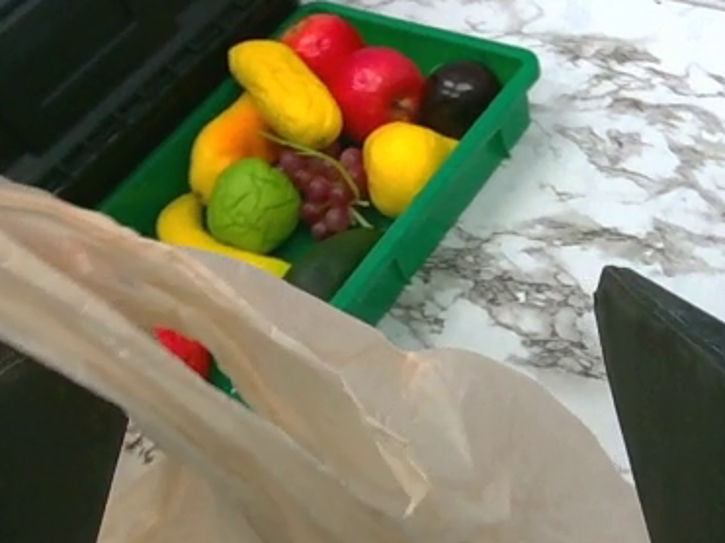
From the green tray seen at (x=409, y=237), the jaws are off to the left as seen in the photo.
Horizontal side of the fingertips where the green fruit seen at (x=253, y=204) appears: left
Left/right direction to push the green fruit seen at (x=253, y=204) to the red fruit seen at (x=380, y=84): right.
